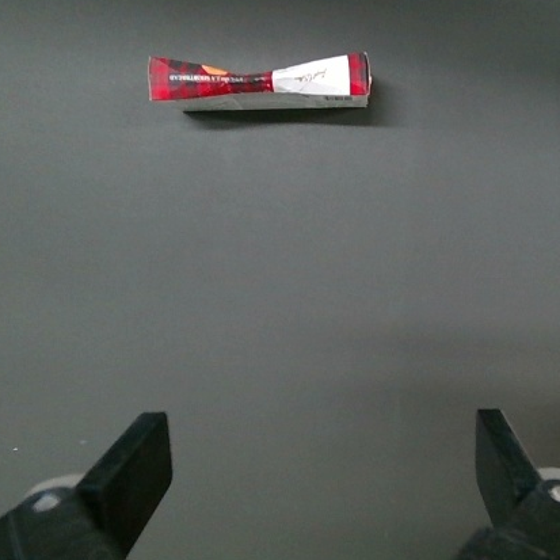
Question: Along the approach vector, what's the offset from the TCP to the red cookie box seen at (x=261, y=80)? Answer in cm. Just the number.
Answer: 35.9

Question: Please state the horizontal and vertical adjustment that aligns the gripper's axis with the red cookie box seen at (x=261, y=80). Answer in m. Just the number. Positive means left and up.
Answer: [0.077, 0.151]

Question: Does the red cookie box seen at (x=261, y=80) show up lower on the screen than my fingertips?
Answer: no

